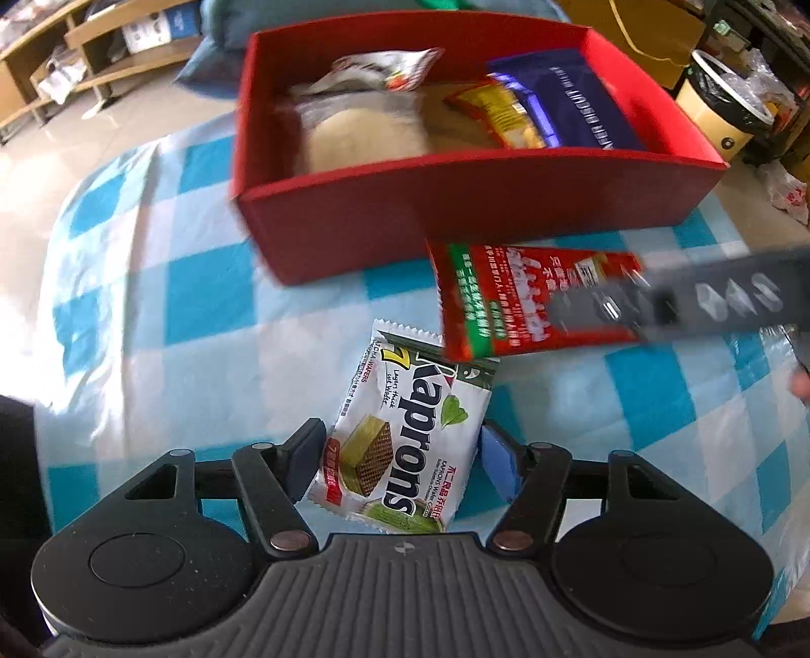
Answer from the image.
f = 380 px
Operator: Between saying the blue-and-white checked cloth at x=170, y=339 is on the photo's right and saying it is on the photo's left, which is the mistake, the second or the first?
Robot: the first
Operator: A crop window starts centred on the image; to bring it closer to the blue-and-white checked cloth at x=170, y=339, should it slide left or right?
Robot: left
